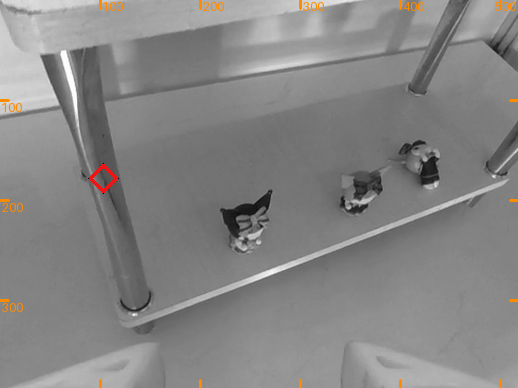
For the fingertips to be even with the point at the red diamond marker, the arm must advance 13.8 cm.
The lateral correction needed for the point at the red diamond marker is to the left.
